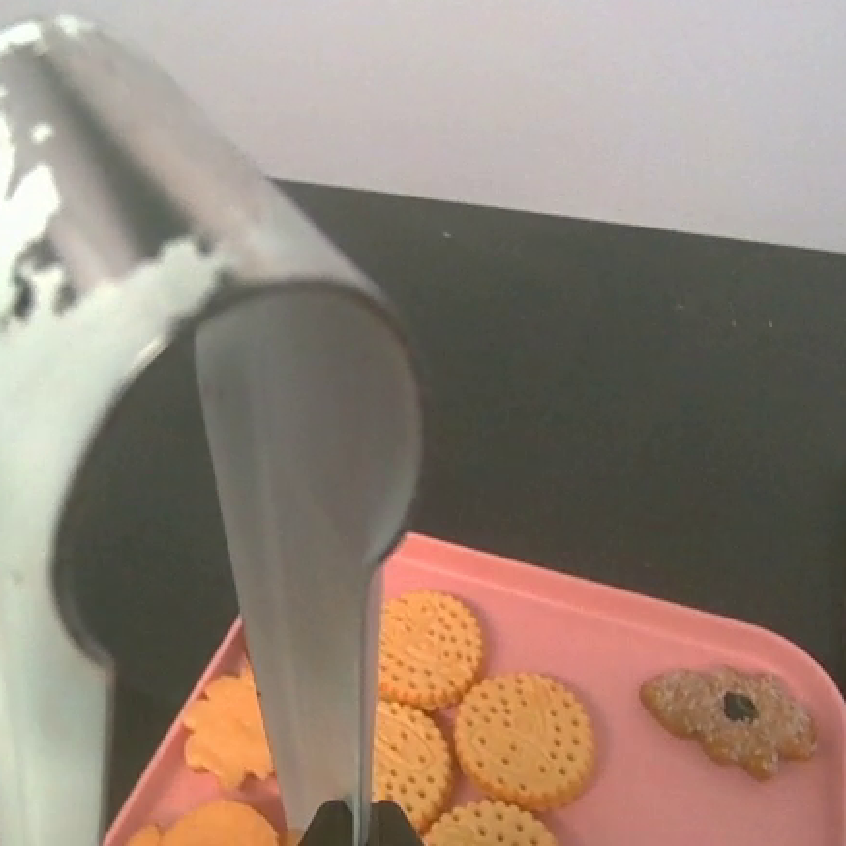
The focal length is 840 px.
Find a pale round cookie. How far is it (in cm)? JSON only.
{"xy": [521, 738], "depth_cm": 28.7}
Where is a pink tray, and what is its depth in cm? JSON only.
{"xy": [597, 634], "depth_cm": 32.4}
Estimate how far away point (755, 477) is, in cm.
37.9
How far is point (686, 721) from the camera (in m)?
0.287
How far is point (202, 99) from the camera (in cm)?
66.7
